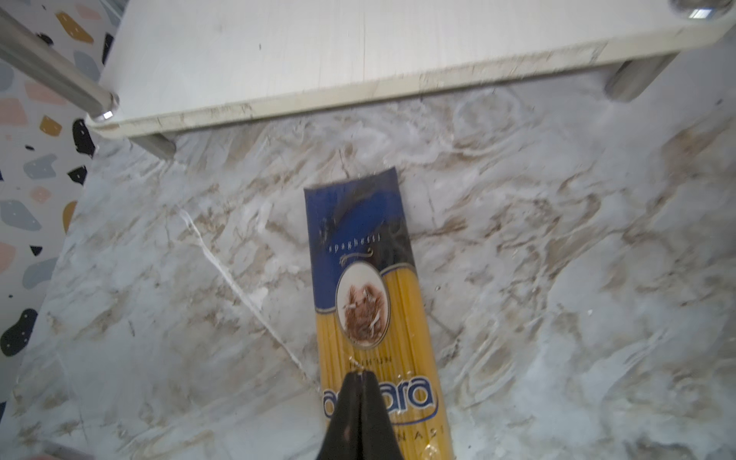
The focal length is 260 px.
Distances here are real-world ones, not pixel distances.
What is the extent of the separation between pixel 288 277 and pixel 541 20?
26.1 centimetres

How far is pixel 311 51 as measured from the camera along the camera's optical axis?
0.212 metres

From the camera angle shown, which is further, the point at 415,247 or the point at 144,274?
the point at 144,274

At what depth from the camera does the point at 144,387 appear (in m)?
0.227

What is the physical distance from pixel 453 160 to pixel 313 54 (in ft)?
0.473

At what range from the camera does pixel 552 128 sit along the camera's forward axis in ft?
0.730

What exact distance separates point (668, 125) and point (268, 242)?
346 millimetres

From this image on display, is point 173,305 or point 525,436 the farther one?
point 173,305

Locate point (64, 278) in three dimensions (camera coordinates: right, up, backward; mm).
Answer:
(-324, -36, -279)

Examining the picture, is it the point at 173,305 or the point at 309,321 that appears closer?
the point at 309,321

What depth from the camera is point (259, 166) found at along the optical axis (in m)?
0.272

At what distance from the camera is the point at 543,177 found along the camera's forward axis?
213mm

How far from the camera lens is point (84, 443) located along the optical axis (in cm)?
22.3

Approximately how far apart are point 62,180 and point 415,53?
0.477 meters

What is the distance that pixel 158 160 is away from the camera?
0.302 meters

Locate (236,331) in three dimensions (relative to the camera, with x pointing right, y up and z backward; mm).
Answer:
(-111, -73, -226)

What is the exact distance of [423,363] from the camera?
176 mm

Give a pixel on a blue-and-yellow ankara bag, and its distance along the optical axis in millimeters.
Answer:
[374,303], 188 millimeters
